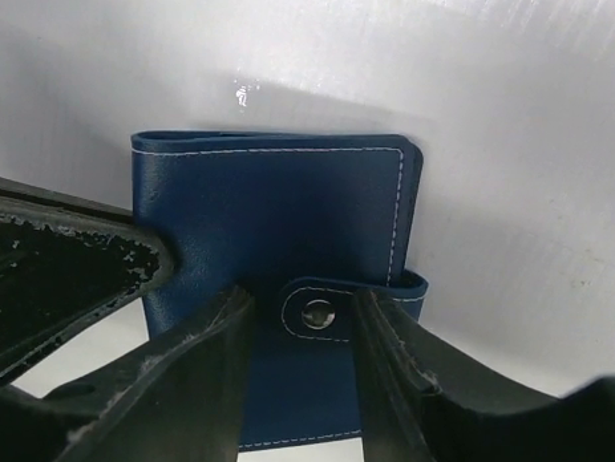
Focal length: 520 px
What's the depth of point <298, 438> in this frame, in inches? That's 6.6 inches.
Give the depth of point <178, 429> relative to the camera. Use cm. Estimated at 7.1 centimetres.
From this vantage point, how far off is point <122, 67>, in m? I'd estimate 0.163 metres.
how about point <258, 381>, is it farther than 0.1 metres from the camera yep
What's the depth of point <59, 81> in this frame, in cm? It's about 17.0 centimetres away.
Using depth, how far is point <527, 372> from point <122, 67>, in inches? Looks like 6.5 inches.
